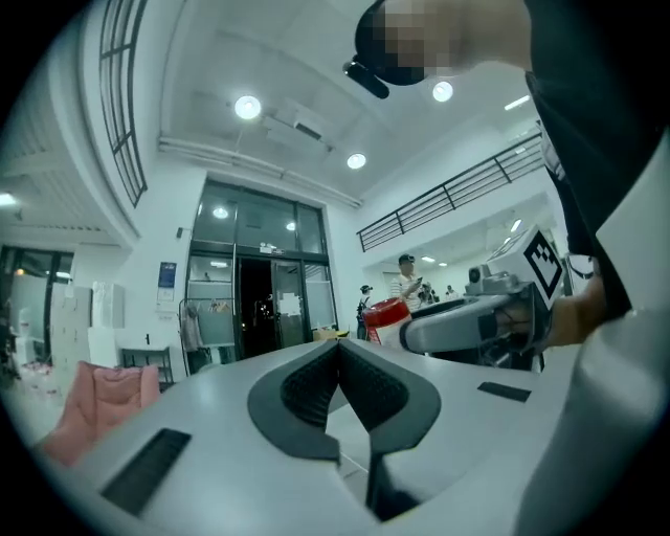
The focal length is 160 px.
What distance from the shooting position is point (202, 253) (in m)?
2.751

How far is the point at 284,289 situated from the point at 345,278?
192.5 cm

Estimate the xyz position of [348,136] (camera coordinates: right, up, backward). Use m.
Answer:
(0.395, 3.982, -4.099)

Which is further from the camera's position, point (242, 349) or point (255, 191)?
point (255, 191)

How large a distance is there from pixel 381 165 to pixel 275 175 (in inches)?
148.03

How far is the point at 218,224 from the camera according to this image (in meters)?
3.136

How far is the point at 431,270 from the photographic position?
7.052 m

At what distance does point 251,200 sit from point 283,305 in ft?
9.809

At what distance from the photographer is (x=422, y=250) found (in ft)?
14.833

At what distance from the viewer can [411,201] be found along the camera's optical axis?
4226 mm

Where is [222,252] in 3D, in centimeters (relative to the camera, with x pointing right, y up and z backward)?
(-248.7, 25.4, -303.2)

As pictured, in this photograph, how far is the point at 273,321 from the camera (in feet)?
11.219

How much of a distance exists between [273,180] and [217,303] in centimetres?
357.6

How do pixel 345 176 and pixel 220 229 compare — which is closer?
pixel 220 229

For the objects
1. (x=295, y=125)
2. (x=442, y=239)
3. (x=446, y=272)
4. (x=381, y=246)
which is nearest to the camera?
(x=295, y=125)

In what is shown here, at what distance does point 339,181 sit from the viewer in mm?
5717

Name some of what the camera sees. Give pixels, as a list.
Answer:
- red bottle (389,314)

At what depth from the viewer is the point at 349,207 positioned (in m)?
5.999
